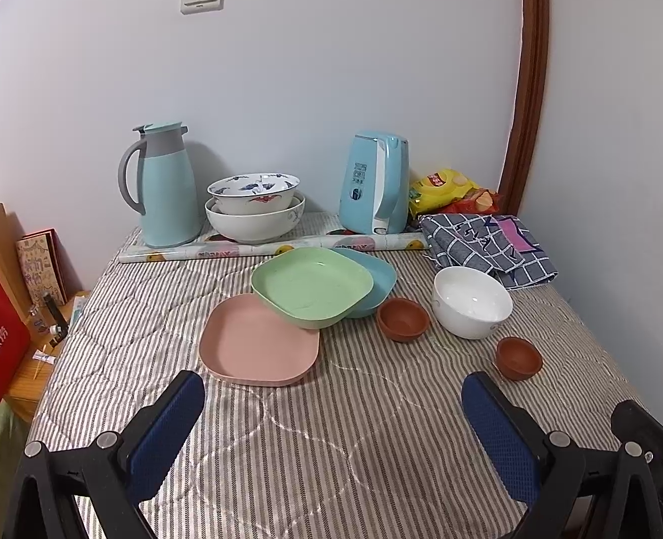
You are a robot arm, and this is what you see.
Which sits in front relative to the camera, the white bowl at column 472, row 300 or the striped desk at column 319, row 463?
A) the striped desk
B) the white bowl
Answer: A
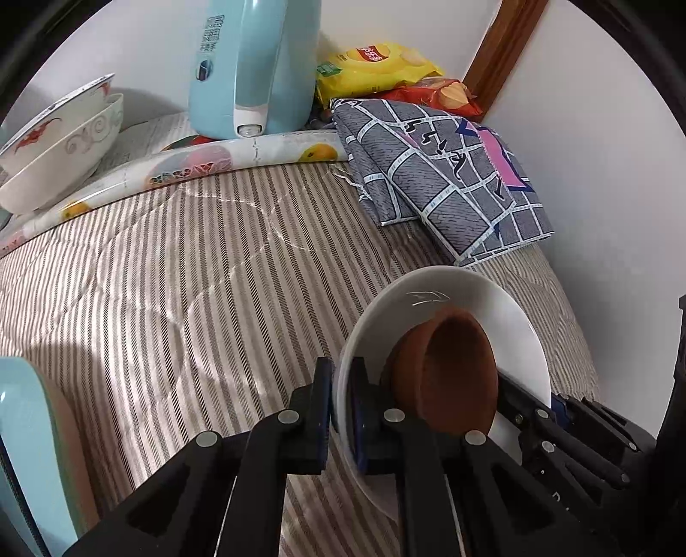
Which sits in front relative to the camera, pixel column 536, row 446 or pixel column 296, row 95?
A) pixel column 296, row 95
B) pixel column 536, row 446
Answer: B
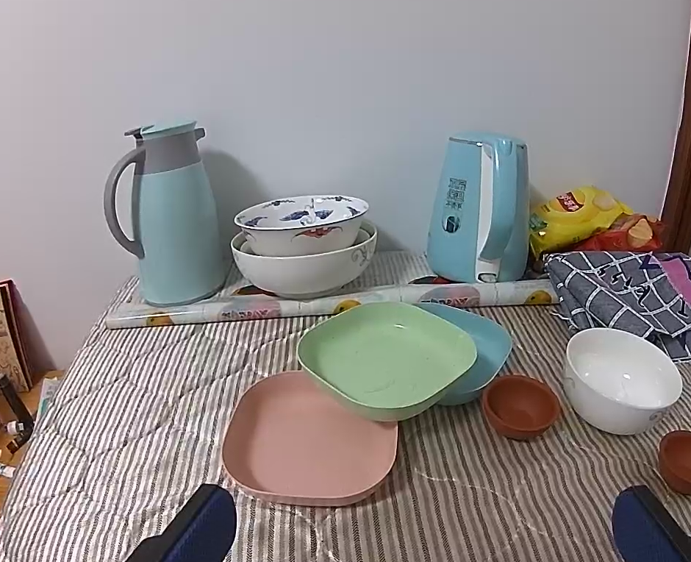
Which sits in front relative to the camera, the folded checked cloth at column 645, row 297 or the pink plate at column 307, row 440?
A) the pink plate
B) the folded checked cloth
Answer: A
